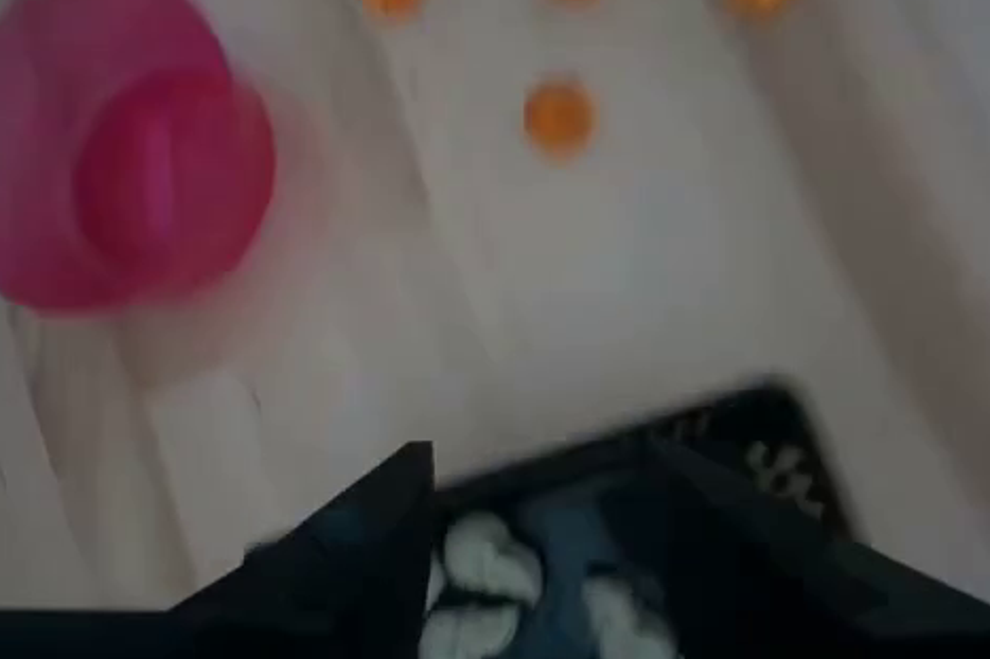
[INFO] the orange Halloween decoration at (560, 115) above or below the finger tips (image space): above
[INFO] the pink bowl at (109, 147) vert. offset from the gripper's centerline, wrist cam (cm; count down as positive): -4
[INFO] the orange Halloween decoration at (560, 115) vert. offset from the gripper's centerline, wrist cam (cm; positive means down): -5
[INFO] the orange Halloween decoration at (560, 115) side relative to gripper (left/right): right
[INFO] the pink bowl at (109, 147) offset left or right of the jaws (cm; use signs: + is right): -15
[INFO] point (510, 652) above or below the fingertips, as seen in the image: below
